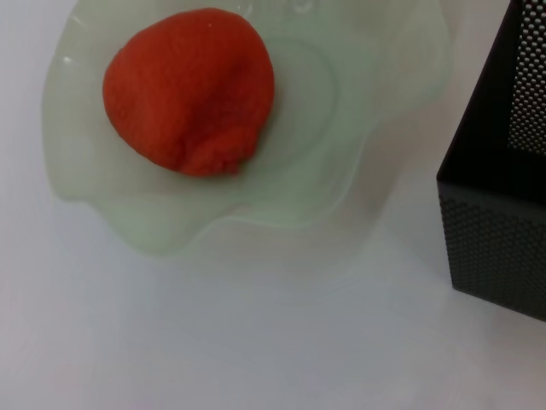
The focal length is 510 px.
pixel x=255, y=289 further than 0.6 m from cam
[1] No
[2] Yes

1

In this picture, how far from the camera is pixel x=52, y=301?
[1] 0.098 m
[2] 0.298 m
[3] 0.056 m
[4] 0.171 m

2

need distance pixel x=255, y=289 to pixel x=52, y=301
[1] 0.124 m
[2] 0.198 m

1

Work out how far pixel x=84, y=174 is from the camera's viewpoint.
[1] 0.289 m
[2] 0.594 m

1

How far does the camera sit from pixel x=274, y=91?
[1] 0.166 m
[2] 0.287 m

2

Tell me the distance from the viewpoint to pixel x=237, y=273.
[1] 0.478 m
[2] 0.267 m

2

